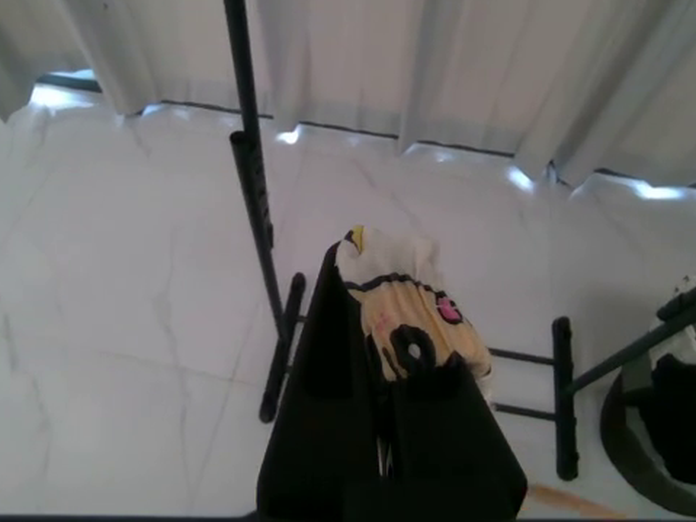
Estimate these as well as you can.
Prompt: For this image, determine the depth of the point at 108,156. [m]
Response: 1.50

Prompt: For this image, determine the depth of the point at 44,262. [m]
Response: 1.30

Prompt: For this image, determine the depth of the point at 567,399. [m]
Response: 1.18

